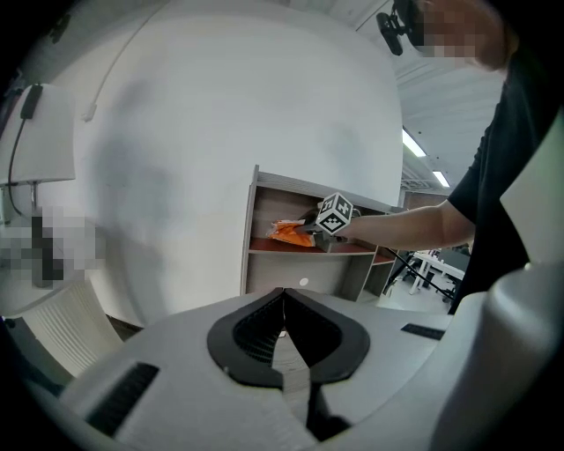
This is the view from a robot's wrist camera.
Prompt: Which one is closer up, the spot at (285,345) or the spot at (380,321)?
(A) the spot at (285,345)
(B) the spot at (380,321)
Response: (B)

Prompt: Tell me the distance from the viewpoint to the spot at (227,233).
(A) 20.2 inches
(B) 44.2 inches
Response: (A)

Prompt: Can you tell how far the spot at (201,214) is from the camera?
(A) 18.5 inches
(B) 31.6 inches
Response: (A)

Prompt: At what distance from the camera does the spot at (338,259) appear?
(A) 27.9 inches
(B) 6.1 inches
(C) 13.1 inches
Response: (A)

